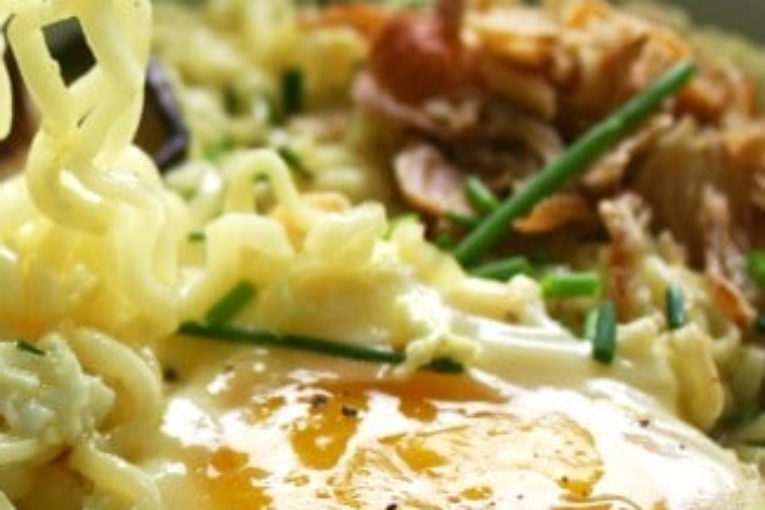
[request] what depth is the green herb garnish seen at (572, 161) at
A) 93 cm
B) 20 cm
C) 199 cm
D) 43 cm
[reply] D
